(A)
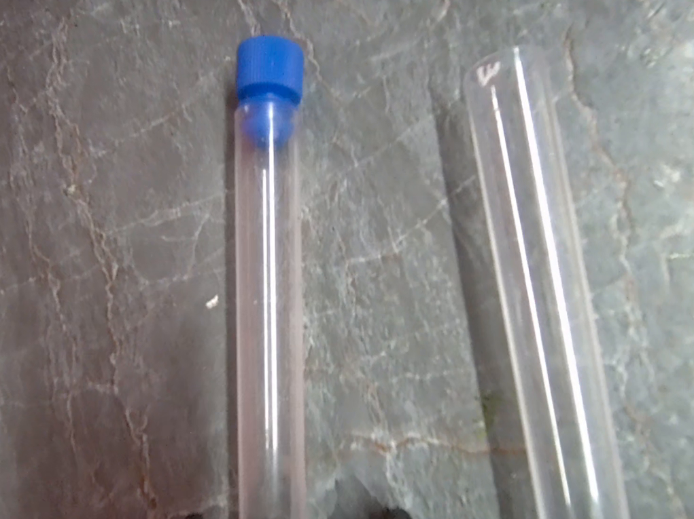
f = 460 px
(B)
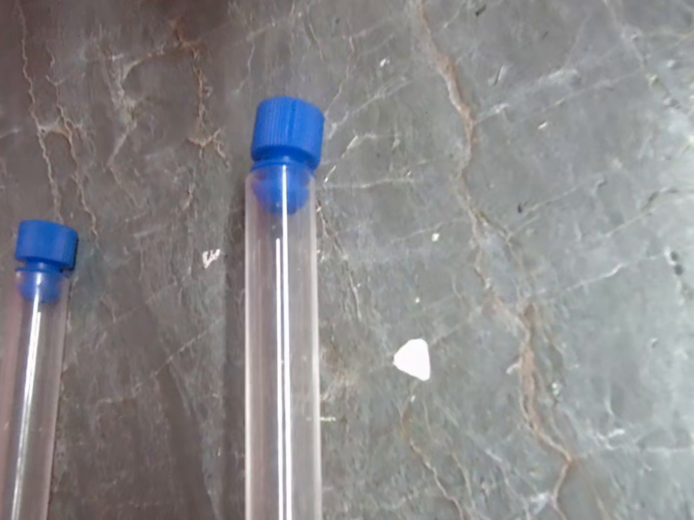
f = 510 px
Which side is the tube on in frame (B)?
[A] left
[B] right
A
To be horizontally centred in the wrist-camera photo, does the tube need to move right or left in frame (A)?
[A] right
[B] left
B
